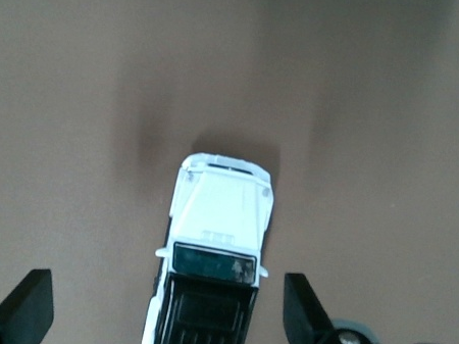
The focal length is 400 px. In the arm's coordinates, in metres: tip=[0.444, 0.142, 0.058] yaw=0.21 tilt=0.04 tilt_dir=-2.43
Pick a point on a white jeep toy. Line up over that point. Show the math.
White jeep toy: pixel (211, 272)
Where the gripper would land: (175, 254)
Offset right in the image ≈ 0.018 m
Offset up in the image ≈ -0.008 m
Image right, in the arm's axes = (cos(yaw), sin(yaw)) = (cos(0.21), sin(0.21)) = (0.978, 0.208)
Image up, in the arm's axes = (-sin(yaw), cos(yaw)) = (-0.208, 0.978)
Move = offset right · image right + offset up · image up = 0.018 · (0.978, 0.208) + (-0.008) · (-0.208, 0.978) = (0.019, -0.004) m
New position = tip + move = (0.444, 0.142) + (0.019, -0.004) = (0.463, 0.138) m
Length of the move = √(0.019² + (-0.004)²) = 0.019 m
Lined up before moving (within 0.02 m)? 0.019 < 0.02, so yes
